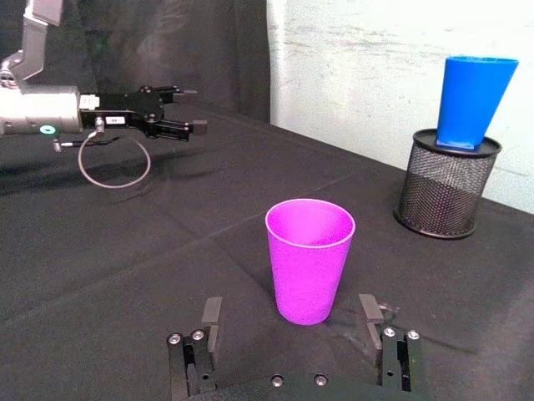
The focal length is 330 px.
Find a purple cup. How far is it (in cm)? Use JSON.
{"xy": [310, 231], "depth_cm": 26.8}
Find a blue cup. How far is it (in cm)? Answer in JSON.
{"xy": [476, 81], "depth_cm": 30.2}
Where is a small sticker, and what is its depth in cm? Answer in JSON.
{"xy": [110, 120], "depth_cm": 40.0}
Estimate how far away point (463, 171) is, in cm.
31.7
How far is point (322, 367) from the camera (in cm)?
22.3
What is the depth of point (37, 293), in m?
0.281
